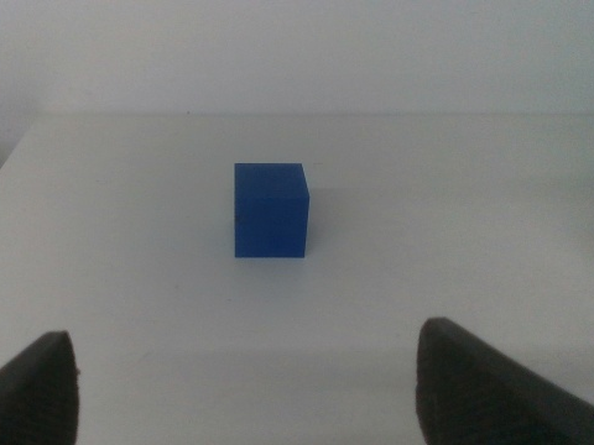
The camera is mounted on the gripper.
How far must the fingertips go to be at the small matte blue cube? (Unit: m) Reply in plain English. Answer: About 0.265 m straight-line.
